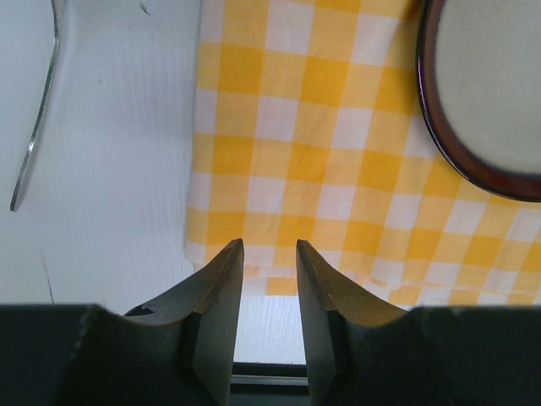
| jaw tips to the shiny metal utensil handle forward along the gripper's axis | 6.3 centimeters. |
| the shiny metal utensil handle lateral position vs fingertips | Left: 17.7 centimeters. |
